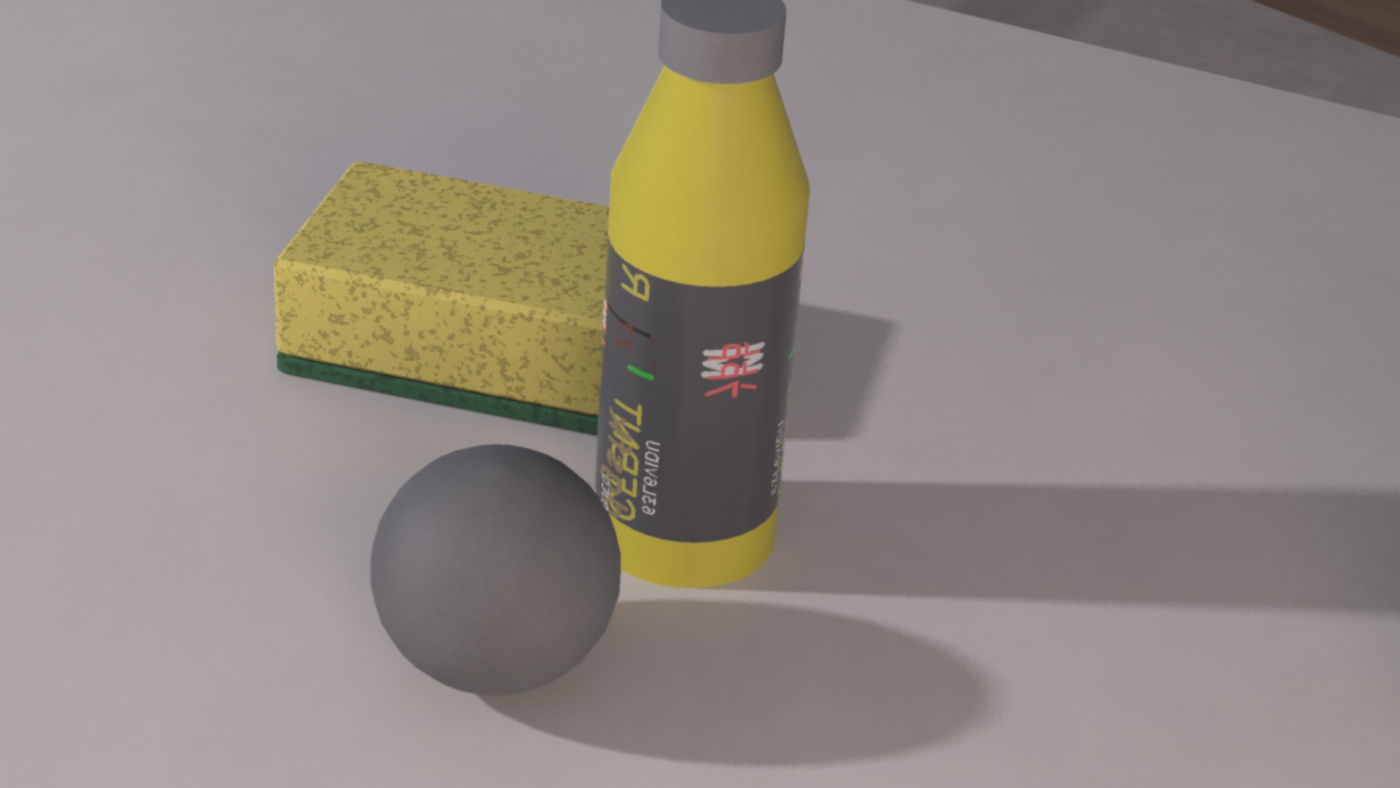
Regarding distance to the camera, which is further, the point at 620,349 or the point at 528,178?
the point at 528,178

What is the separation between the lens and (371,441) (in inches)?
28.52

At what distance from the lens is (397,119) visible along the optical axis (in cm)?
88.6

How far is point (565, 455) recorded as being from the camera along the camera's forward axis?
0.725 meters

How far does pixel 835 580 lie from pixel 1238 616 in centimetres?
10.7

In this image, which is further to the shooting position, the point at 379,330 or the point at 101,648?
the point at 379,330

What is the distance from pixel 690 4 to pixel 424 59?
32.9 centimetres

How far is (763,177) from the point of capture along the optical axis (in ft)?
2.031

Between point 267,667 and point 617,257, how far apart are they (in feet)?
0.439

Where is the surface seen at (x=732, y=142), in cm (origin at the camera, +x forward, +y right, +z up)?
(61.4, 0.8, 6.0)

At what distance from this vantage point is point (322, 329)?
0.737m

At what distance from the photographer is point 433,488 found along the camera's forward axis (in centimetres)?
61.1

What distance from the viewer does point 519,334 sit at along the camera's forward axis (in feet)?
2.365

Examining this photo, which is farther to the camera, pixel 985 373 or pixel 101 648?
pixel 985 373

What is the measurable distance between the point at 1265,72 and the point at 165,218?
243.7 centimetres

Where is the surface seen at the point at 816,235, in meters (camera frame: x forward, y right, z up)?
(0.838, 0.038, 0.052)

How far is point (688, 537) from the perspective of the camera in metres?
0.669
